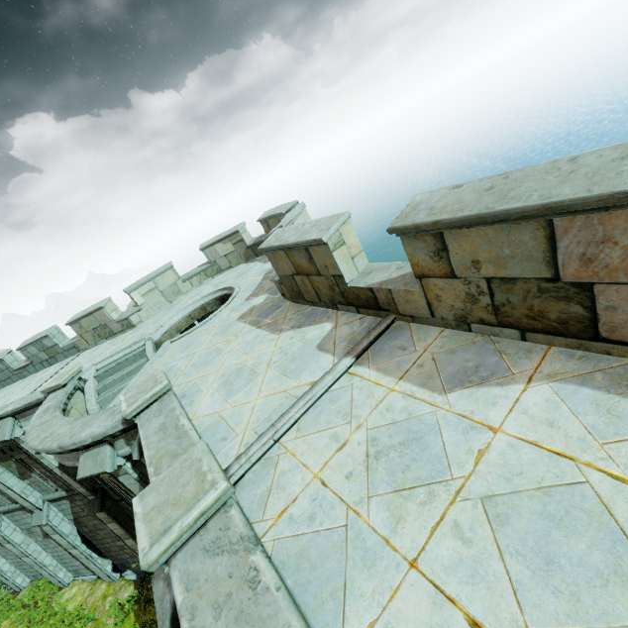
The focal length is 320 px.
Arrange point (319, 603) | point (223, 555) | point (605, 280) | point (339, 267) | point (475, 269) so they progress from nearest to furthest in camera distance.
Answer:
point (319, 603), point (605, 280), point (223, 555), point (475, 269), point (339, 267)

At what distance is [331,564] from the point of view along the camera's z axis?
237 cm

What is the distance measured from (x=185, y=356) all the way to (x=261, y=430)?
4388 millimetres

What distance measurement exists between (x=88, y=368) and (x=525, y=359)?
41.5 feet

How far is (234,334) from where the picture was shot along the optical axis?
7.35 metres

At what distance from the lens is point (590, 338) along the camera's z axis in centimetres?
275

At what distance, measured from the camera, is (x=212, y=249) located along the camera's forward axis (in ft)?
46.4

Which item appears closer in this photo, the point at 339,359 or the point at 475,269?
the point at 475,269

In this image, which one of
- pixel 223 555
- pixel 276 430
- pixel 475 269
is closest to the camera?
pixel 223 555

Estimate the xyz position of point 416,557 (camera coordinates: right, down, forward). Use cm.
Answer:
(70, 166, 217)

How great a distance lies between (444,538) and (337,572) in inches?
31.9

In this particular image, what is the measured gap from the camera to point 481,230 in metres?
2.87

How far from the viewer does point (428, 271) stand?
3.65 meters

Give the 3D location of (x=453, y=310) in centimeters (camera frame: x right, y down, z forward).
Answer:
(163, -4, 373)

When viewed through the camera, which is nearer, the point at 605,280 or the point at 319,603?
the point at 319,603

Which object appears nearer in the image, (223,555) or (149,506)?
(223,555)

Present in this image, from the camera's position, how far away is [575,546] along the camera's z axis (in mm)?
1857

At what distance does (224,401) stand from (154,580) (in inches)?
87.1

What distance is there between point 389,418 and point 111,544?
60.9 ft

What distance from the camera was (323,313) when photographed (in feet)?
19.9

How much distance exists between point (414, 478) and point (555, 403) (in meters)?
1.30

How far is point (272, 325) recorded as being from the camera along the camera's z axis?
672 centimetres

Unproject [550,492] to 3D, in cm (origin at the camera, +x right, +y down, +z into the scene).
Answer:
(157, 119, 212)
